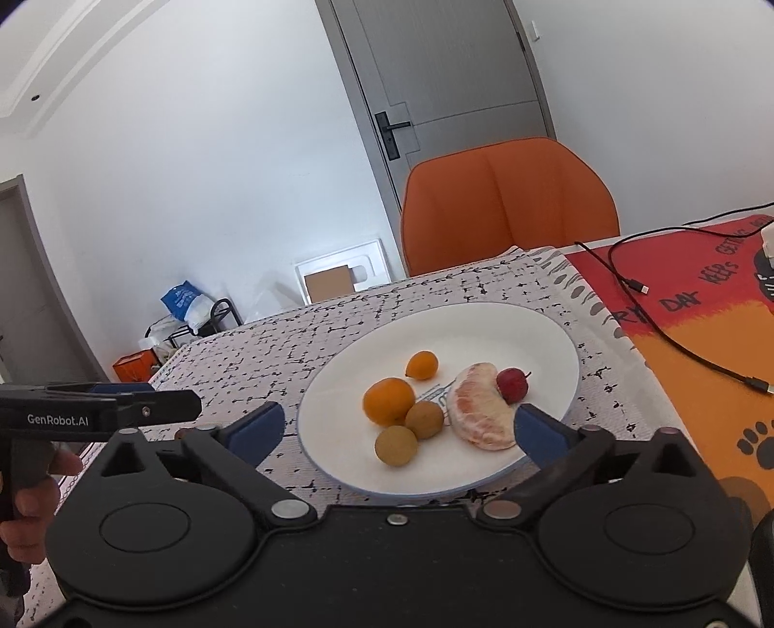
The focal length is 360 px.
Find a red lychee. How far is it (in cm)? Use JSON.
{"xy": [512, 382], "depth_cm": 23.9}
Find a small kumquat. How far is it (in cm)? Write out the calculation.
Location: (421, 364)
Edges: (416, 380), (429, 351)
Size in the image = √((429 − 416)² + (380 − 351)²) = 32 px
Actual size ≈ 2.7 cm
Depth = focal length × actual size ÷ size in the image = 360 × 2.7 ÷ 32 = 30.4 cm
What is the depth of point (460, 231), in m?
0.73
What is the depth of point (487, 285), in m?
0.43
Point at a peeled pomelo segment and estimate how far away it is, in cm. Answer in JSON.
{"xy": [482, 415], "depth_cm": 22.3}
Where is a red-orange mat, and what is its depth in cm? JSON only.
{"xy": [702, 338], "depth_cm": 23.3}
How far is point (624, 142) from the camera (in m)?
0.90
